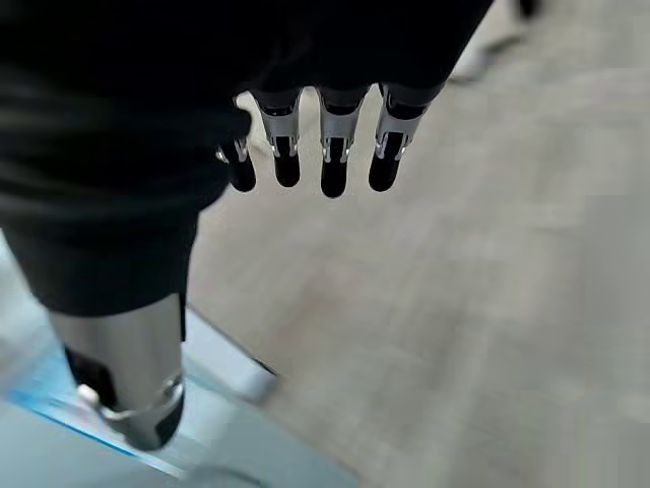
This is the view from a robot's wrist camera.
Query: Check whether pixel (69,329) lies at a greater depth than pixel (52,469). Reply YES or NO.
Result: NO.
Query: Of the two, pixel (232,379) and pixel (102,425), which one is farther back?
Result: pixel (232,379)
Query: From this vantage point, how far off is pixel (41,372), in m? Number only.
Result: 0.18
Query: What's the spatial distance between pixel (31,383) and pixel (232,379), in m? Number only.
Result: 0.13
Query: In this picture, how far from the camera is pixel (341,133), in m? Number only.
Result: 0.15
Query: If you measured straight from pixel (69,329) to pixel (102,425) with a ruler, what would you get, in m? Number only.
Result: 0.19
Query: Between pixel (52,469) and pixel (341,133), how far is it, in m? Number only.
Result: 0.25
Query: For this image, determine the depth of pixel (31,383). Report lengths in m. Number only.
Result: 0.18
